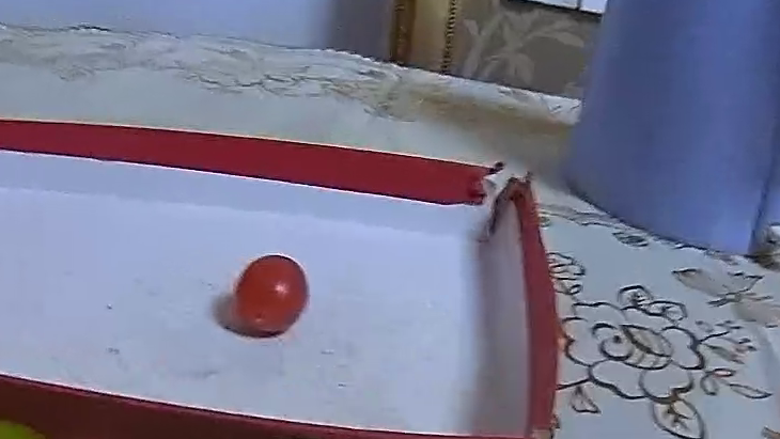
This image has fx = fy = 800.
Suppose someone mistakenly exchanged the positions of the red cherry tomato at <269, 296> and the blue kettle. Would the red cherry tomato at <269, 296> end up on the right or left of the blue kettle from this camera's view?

right

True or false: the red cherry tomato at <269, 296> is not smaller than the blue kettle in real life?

false

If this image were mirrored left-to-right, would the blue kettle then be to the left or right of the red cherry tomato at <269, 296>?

left

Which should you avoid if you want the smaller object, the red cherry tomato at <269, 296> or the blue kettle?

the blue kettle

